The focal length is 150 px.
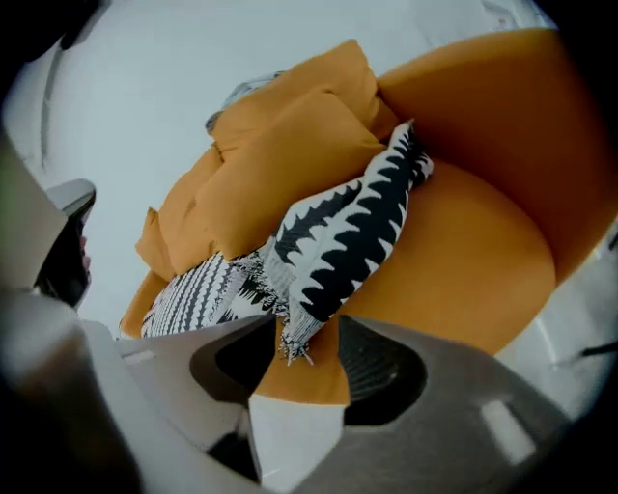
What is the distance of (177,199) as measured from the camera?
1.176ft

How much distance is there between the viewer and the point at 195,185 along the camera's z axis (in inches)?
13.85
